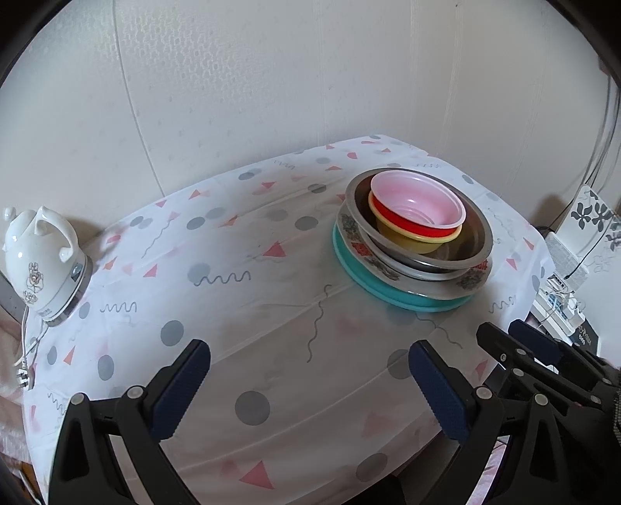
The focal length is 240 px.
### Is it the case that point <392, 200> lies farther from the camera than point <191, 230>?
No

### For the table located at <272, 241> and point <362, 274>, which is farther from the camera?
The table located at <272, 241>

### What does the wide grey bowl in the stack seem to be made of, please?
Shiny metal, likely stainless steel

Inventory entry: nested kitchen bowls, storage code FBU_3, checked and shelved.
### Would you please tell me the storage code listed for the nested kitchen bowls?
The storage code listed for the nested kitchen bowls is FBU_3.

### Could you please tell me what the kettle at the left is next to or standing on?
On the patterned tablecloth

### How far are point <392, 200> and point <481, 152> from each other?
90.2 cm

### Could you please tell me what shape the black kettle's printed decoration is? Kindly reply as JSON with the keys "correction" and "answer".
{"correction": "The kettle is white, not black.", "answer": "The decoration looks like a floral design."}

